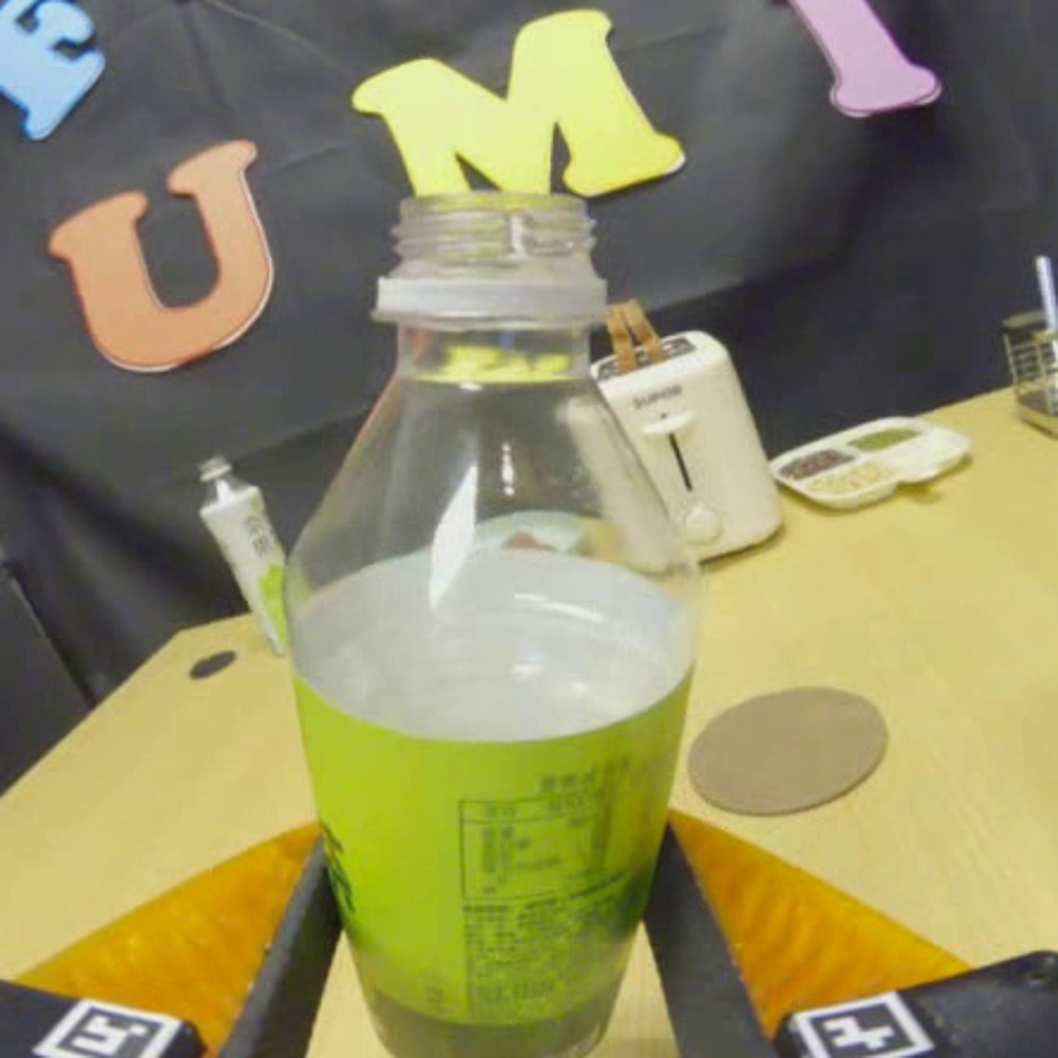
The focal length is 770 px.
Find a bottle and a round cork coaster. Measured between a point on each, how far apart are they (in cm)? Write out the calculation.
Bottle: pixel (492, 573), depth ~ 9.7 cm
Round cork coaster: pixel (789, 751), depth ~ 30.8 cm
Gap across the image ~ 16.9 cm
Depth gap = 30.8 - 9.7 = 21.1 cm
Distance = sqrt(gap across the image**2 + depth gap**2) = sqrt(16.9**2 + 21.1**2) = 27.0 cm
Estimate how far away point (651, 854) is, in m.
0.118
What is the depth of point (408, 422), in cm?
10.4
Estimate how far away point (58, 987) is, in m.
0.073
